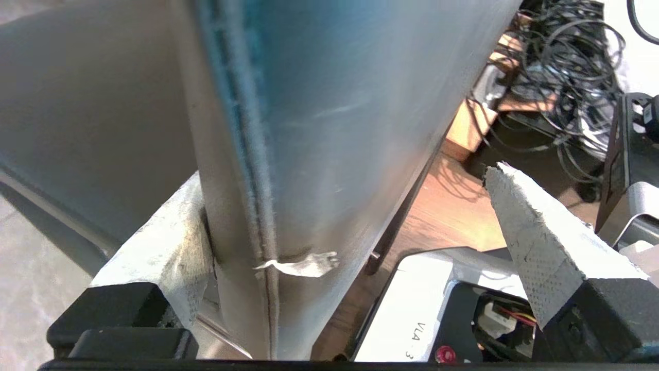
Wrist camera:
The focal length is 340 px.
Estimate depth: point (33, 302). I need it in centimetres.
About 68 cm.

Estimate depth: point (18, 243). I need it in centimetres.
About 75 cm.

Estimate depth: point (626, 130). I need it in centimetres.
About 42 cm.

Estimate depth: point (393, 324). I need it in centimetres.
About 51 cm.

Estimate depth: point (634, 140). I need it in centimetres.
About 41 cm.

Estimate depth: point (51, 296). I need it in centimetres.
About 69 cm.

